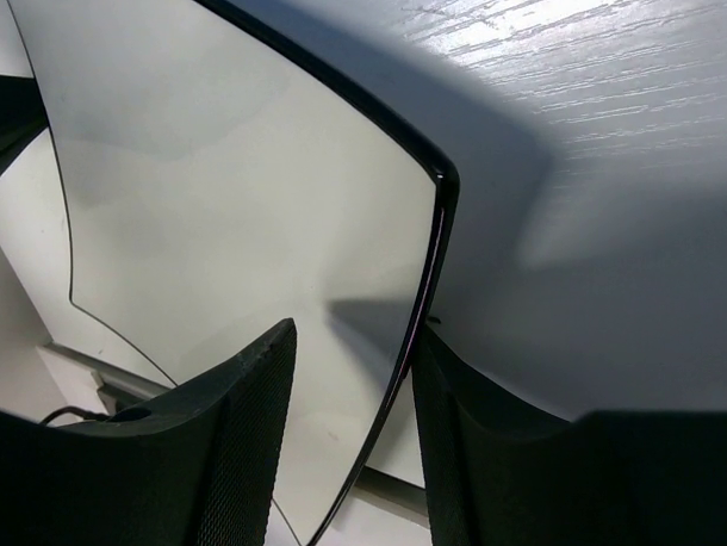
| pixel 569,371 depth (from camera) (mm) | 122 |
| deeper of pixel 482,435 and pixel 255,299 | pixel 255,299 |
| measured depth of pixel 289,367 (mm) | 139 |
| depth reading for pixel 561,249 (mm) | 109 |
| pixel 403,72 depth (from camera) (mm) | 116 |
